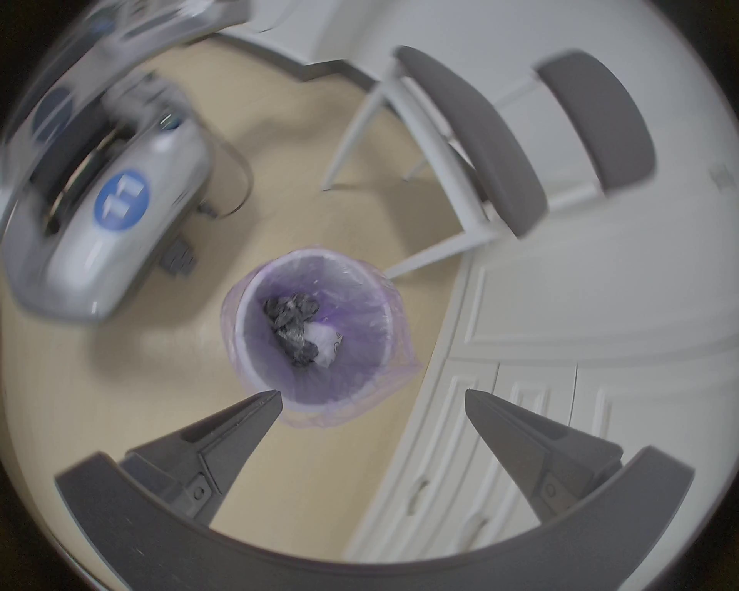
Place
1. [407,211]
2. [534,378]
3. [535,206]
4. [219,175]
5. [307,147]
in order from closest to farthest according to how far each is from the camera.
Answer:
[535,206] < [534,378] < [219,175] < [307,147] < [407,211]

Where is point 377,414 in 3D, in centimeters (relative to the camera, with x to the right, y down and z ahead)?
(2.3, 34.7, 53.3)

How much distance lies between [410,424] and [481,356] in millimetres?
300

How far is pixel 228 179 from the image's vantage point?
43.0 centimetres

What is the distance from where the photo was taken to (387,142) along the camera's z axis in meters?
0.751

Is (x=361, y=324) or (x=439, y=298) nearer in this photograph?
(x=361, y=324)

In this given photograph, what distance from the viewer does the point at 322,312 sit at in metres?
0.353

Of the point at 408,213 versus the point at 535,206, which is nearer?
the point at 535,206

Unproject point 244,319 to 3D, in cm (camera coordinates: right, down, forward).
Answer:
(-15.2, 2.9, 21.9)

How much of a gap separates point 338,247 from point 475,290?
0.477 meters

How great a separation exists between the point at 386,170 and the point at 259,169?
0.471 meters

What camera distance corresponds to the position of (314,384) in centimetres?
29.0

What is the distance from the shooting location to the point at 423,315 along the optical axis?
2.220 ft

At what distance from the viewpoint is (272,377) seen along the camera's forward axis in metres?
0.239

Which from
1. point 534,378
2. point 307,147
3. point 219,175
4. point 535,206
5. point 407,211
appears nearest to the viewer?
point 535,206

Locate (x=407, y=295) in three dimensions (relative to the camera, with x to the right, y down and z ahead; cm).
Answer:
(12.5, -0.3, 65.6)

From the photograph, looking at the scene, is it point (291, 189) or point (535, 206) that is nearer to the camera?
point (535, 206)

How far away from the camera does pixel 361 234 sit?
60.5 cm

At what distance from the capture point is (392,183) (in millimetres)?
713

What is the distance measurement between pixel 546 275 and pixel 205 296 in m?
0.857

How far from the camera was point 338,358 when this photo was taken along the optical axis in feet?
1.167

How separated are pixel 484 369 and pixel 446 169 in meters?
0.464

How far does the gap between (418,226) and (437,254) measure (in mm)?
439
